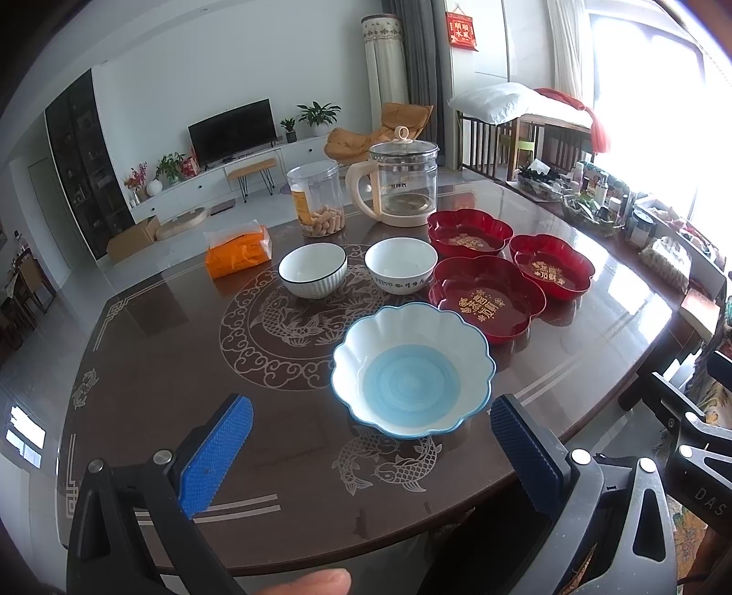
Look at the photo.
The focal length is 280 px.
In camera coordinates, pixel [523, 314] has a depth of 37.9 centimeters.
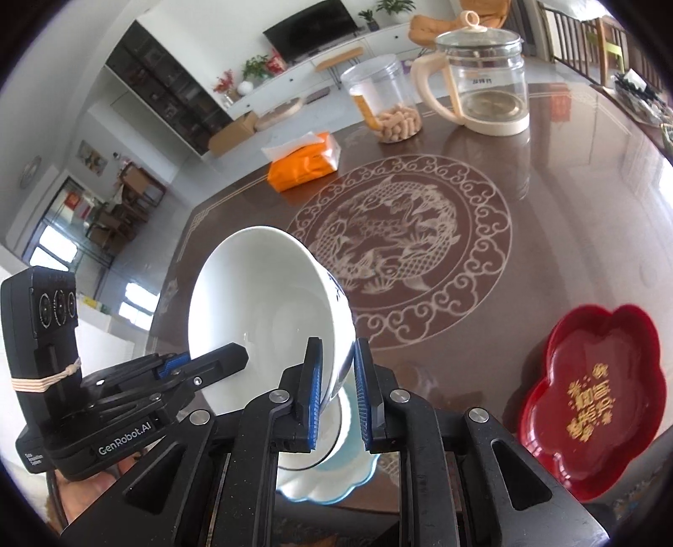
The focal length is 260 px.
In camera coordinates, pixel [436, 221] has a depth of 31.9 centimeters.
